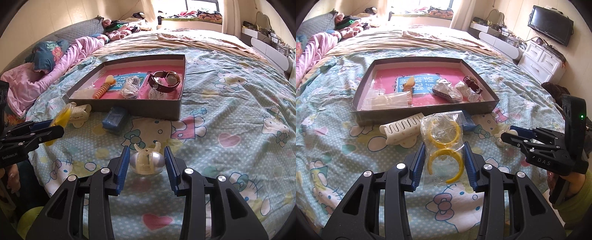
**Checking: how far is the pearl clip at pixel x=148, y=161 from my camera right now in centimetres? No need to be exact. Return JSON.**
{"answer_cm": 11}

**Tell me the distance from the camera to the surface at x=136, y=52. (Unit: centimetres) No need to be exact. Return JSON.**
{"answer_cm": 51}

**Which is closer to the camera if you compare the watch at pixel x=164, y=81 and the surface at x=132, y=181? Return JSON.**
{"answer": "surface at x=132, y=181"}

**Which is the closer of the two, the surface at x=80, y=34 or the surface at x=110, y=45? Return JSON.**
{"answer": "surface at x=110, y=45"}

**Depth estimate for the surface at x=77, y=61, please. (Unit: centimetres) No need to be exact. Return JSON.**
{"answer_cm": 78}

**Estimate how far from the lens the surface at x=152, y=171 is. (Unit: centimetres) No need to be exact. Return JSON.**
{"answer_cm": 11}

